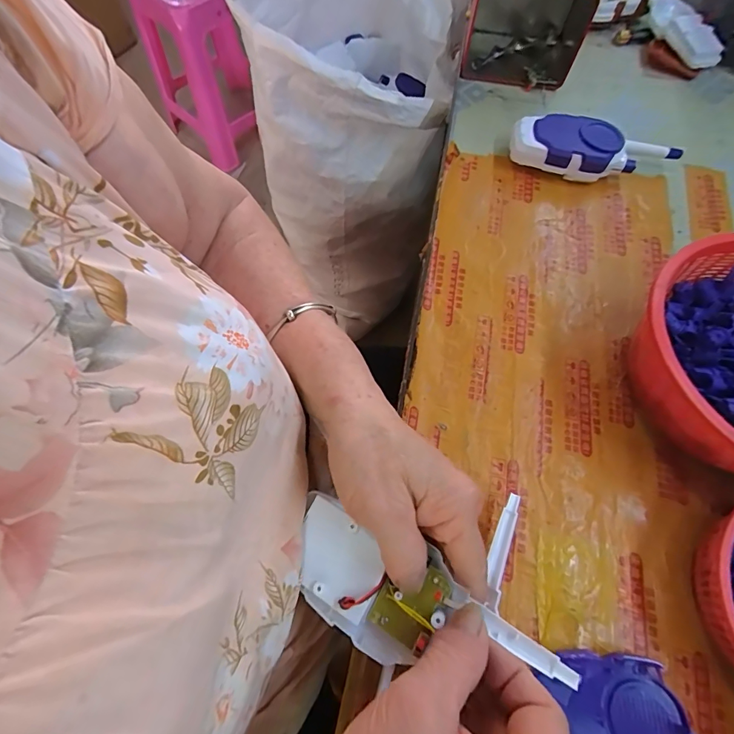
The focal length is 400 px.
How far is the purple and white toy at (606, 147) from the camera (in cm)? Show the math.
Edges: (517, 121), (681, 157)
Actual span: about 17.3 cm
Span in pixels = sqrt((681 - 517)^2 + (157 - 121)^2) = 168 px
Depth = focal length * actual span / span in pixels = 400 * 17.3 / 168 = 41.2 cm
